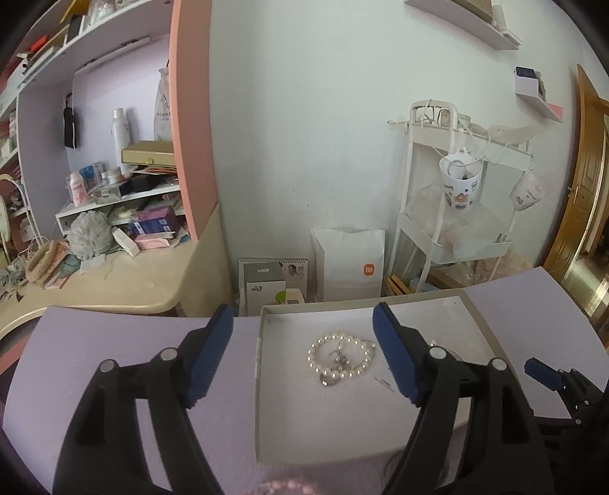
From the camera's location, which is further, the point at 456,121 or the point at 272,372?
the point at 456,121

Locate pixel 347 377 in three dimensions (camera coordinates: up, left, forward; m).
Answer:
(-0.139, -0.048, 0.223)

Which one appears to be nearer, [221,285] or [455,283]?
[221,285]

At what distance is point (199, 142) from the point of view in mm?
473

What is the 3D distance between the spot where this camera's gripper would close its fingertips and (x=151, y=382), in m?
0.091

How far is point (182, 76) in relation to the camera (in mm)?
319

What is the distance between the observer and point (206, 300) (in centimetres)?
50.4

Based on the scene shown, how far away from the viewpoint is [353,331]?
274 mm

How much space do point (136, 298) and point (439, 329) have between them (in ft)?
1.553

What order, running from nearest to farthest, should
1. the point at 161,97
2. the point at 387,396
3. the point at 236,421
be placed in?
the point at 236,421 < the point at 387,396 < the point at 161,97

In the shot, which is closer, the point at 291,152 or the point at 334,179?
the point at 291,152

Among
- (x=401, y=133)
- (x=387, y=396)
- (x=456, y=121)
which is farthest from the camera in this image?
(x=401, y=133)

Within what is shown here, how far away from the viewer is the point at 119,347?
225mm

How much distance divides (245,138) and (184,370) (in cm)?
65.4

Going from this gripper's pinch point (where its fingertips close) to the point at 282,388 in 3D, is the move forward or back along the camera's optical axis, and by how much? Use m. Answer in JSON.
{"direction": "forward", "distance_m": 0.080}

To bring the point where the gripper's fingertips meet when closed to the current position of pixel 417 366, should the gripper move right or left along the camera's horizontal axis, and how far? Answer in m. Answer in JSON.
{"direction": "right", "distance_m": 0.038}

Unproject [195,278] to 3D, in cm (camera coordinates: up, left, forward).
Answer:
(-6.0, 21.9, 43.5)

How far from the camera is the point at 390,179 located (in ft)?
2.359

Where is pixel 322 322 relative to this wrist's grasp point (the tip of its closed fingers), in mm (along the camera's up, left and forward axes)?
(-59, -25, 155)

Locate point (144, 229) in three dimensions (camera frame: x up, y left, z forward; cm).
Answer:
(4.4, 35.9, 43.8)

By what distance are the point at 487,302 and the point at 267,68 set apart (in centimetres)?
73.9

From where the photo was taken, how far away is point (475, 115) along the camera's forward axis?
23.61 inches

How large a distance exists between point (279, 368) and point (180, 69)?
0.519 meters

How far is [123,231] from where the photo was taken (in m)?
0.449

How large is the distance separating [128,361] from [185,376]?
0.259m

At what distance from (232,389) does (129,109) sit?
29.91 inches

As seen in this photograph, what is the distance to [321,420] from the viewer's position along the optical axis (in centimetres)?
18.2
